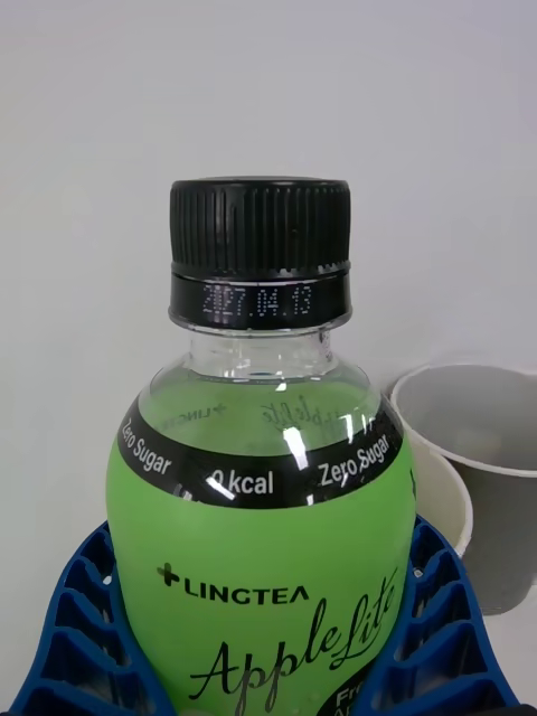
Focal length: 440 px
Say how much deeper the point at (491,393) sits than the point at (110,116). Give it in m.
0.267 m

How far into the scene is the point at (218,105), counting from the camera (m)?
0.311 m

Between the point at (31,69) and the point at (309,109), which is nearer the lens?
The point at (31,69)

